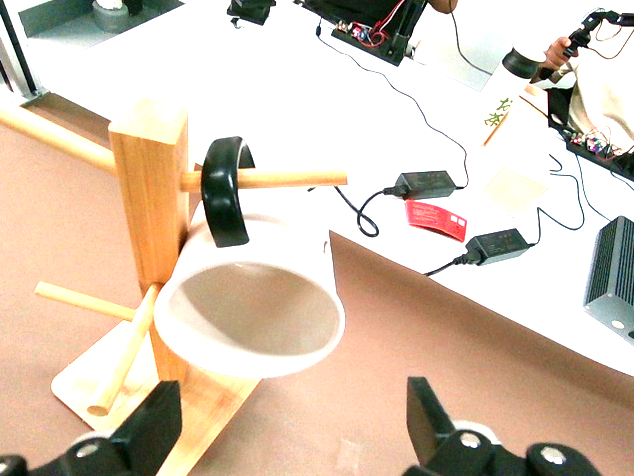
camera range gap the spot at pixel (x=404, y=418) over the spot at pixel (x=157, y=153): 11.8 in
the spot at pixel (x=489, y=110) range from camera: 31.6 in
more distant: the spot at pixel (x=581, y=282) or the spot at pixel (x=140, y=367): the spot at pixel (x=581, y=282)
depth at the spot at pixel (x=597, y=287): 25.5 in
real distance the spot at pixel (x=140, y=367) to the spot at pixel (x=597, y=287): 27.9 in
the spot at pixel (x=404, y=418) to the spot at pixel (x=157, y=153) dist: 16.6 in
